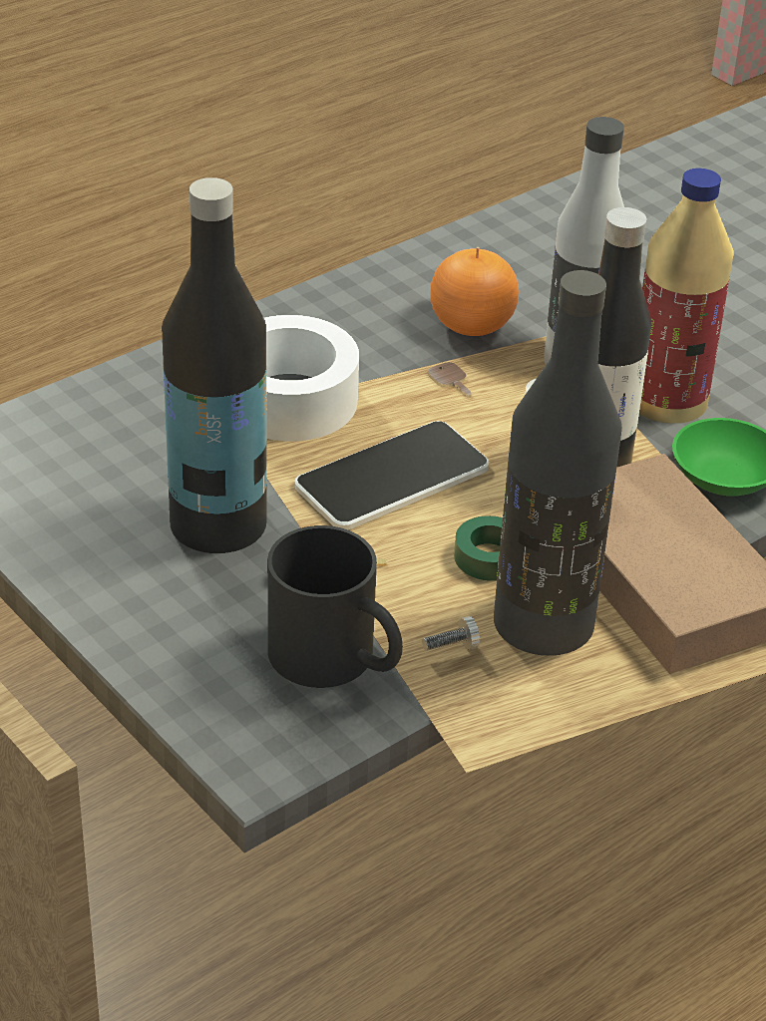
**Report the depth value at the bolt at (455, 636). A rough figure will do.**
1.5 m

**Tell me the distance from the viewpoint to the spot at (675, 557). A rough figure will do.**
1.5 m

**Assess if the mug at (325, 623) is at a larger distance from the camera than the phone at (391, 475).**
no

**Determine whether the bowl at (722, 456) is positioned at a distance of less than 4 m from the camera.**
yes

